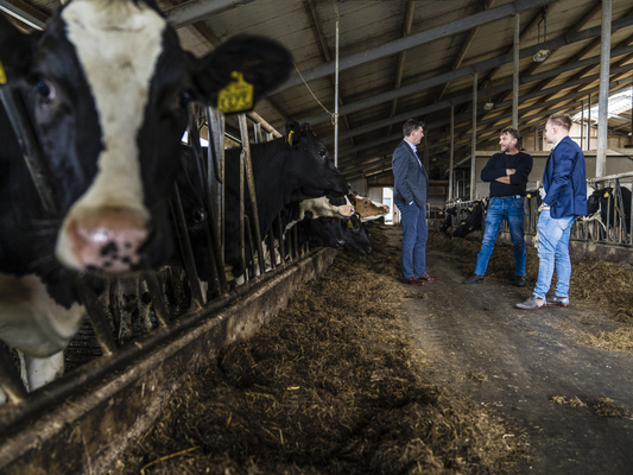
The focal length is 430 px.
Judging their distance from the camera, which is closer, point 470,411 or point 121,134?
point 121,134

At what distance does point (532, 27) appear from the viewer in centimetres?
1157

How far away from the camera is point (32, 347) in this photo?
172 cm

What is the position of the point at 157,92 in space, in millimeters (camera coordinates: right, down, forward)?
(-491, -449, 1322)

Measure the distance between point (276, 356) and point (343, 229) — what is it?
409 cm

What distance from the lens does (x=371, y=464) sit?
1.35 m

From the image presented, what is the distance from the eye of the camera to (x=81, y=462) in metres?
1.17

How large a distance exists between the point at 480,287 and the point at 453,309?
114 cm

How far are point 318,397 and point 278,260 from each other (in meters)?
3.29

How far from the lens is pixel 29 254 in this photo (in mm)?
1603

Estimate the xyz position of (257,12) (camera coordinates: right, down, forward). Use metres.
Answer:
(-0.87, -3.29, 6.27)

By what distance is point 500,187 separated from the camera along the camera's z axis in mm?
4886

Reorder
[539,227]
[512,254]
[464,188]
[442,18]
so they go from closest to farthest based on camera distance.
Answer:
[539,227], [512,254], [442,18], [464,188]

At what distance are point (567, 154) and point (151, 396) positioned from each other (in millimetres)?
3725

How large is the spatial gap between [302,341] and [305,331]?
24cm

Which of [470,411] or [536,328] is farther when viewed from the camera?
[536,328]

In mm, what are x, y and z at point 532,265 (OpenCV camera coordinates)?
(2926, 378, 5865)

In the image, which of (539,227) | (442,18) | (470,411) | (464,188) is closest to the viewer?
(470,411)

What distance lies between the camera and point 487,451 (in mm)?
1584

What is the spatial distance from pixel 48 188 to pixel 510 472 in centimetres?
186

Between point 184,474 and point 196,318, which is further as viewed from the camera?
point 196,318

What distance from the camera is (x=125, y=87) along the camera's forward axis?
1.24 meters

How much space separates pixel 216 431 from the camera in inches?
56.1
